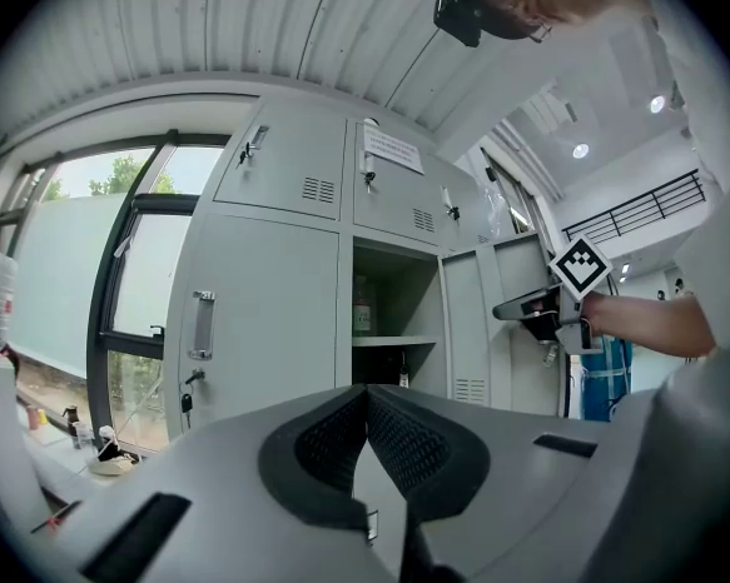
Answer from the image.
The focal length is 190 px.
Quick sanity check: the spot at (437, 179) more than 100 centimeters out from the camera? Answer in JSON. -> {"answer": false}
Okay, the spot at (306, 340) versus the spot at (440, 233): which one's closer to the camera? Answer in JSON. -> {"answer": "spot at (306, 340)"}
Along the viewing direction, how far away is the spot at (286, 260) (cm)? A rough figure will do. Answer in JSON. -> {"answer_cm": 32}
what is distance of the spot at (328, 329) to the camera
Use cm. A rough figure will do. Answer in JSON. -> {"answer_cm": 32}
Find the distance between the spot at (511, 330) and the camera. Use cm. A rough figure will do. Answer in JSON. -> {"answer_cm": 34}
depth of the spot at (210, 197)
Use cm. A rough figure will do. Answer in JSON. -> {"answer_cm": 28}
